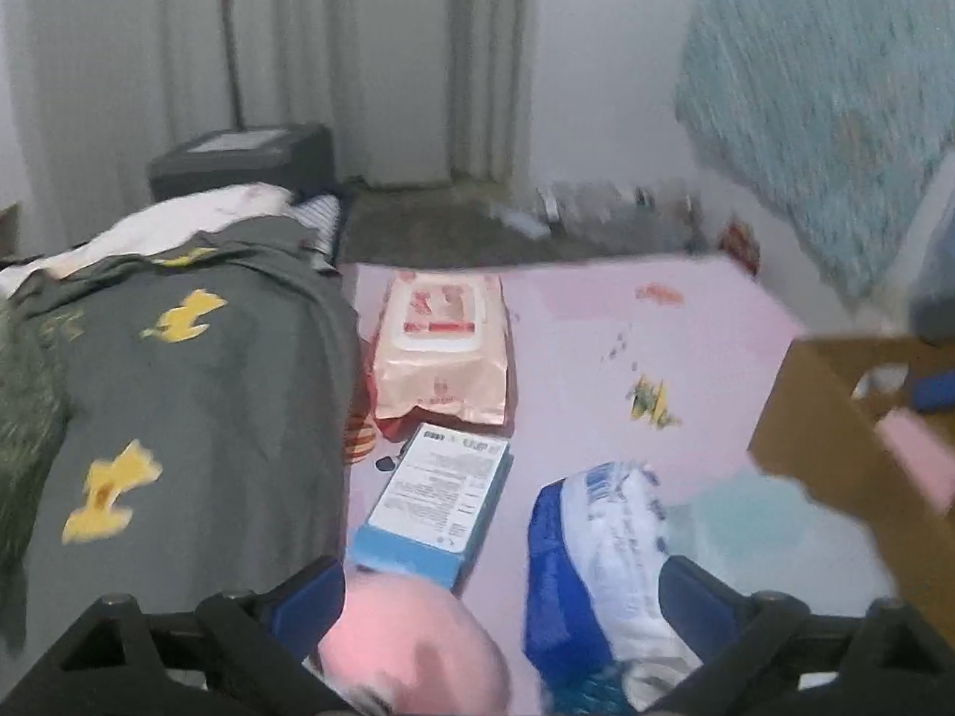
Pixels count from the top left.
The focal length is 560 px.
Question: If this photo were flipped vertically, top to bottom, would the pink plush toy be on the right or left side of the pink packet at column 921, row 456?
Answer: Left.

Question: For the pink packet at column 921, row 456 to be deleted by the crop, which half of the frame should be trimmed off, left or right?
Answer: Right.

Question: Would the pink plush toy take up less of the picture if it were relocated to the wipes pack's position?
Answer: Yes.

